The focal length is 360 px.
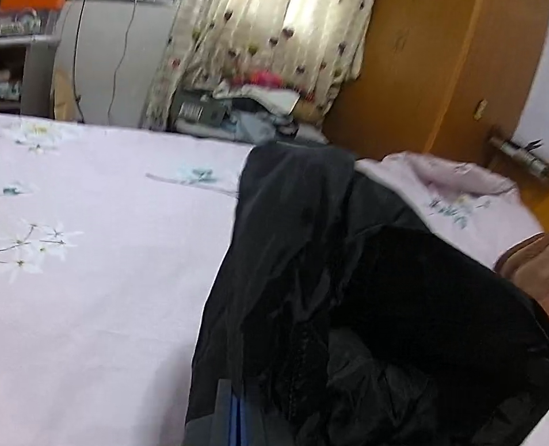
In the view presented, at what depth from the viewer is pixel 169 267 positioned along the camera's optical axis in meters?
0.393

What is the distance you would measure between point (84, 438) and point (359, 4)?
189.0 cm

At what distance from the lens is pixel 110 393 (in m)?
0.228

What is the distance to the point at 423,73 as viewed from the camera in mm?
1261

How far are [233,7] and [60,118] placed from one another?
2.981 feet

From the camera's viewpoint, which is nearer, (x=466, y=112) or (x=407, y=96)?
(x=466, y=112)

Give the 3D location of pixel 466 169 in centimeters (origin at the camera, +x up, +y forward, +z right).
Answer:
(19.5, 100.2, 60.8)

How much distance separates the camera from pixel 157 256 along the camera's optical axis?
1.316 ft

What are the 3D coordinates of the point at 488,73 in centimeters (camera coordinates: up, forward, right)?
(63.4, 113.4, 84.9)

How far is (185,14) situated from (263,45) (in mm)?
405

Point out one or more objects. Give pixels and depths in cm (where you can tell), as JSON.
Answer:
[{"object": "large black jacket", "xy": [356, 315]}, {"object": "floral curtain", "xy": [281, 4], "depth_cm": 148.6}, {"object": "wooden wardrobe", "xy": [460, 27]}, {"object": "pink floral bed", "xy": [11, 304], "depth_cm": 25.5}]

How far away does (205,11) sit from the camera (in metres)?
1.338

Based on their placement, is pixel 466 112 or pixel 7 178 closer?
pixel 7 178

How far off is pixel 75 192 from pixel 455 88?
126.1 cm

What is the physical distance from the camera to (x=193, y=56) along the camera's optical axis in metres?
1.431

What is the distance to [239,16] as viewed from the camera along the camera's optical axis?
1.456 m

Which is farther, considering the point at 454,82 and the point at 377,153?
the point at 377,153

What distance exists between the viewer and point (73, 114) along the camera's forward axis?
1.385 m
